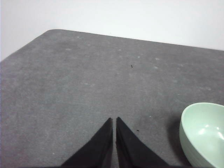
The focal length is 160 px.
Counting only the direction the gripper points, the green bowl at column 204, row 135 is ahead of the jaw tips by 12.4 cm.
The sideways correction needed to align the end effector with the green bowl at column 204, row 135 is 15.5 cm right.
